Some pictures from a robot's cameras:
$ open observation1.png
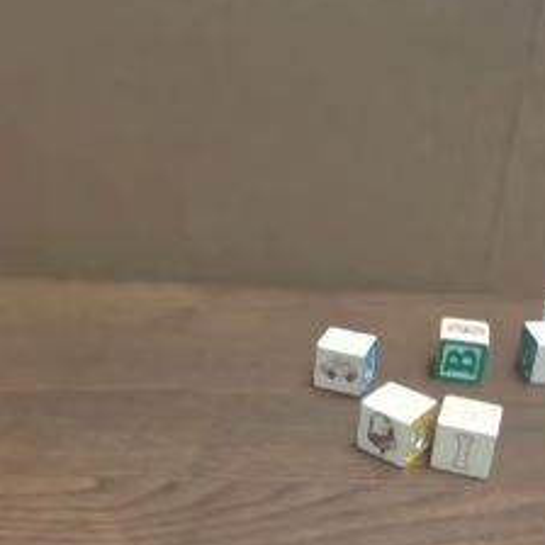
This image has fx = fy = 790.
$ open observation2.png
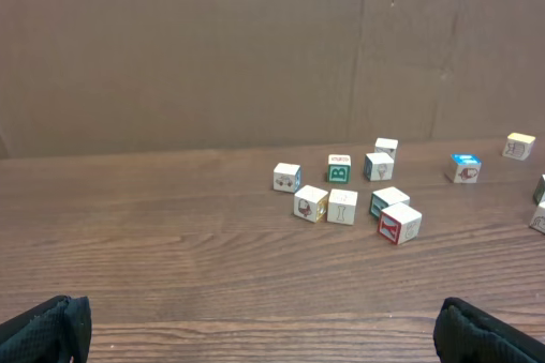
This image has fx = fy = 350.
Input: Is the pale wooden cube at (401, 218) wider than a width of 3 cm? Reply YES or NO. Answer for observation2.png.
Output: YES
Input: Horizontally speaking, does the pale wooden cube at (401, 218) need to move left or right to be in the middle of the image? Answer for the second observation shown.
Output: left
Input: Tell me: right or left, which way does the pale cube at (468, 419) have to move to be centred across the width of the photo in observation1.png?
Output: left
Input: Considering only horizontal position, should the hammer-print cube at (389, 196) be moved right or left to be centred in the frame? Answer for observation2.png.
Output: left
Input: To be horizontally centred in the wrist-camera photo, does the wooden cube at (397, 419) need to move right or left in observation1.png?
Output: left
